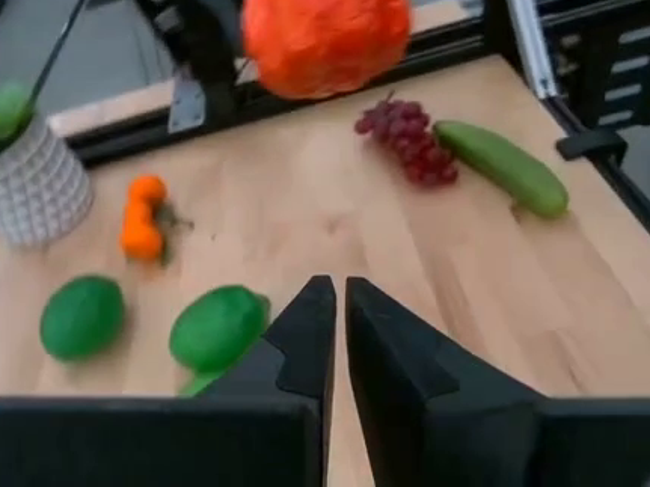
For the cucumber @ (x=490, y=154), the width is 3.9 cm.
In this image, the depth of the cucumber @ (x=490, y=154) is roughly 46.9 cm.
